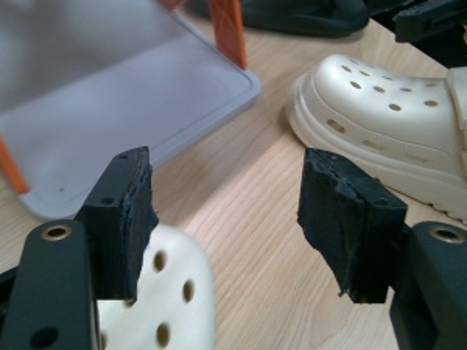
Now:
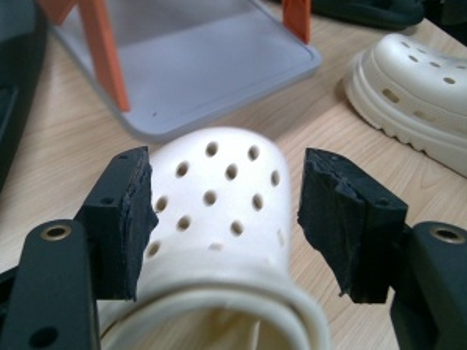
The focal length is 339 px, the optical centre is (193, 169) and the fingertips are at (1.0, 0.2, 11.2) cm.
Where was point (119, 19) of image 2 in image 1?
[19, 67]
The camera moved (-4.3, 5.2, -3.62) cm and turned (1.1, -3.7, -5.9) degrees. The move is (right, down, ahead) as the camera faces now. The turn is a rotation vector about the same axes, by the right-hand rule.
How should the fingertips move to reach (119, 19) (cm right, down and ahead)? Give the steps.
In image 1: (19, 67)
Lens distortion: small
Corrected for the turn = (19, 67) rotated by (-1.1, 3.7, 5.9) degrees = (57, 61)
Shift in x = 57 - 119 = -62 px
Pixels from centre = 57 - 193 = -136 px
Depth = (focal length · move right - pixels from centre · move ahead) / shift = (339 · (-4.3) - (-136) · (-3.62)) / (-62) = (-1457.7 - 492.32) / (-62) = -1950.02 / (-62) = 31.5 cm
Right of the camera ≈ -6.9 cm
Down from the camera ≈ -14.1 cm
Offset = (right, down, depth) - fingertips = (-6.9, -14.1, 31.5) - (1.0, 0.2, 11.2) = (-7.9, -14.3, 20.3) cm
Is that point where the fingertips would close? no
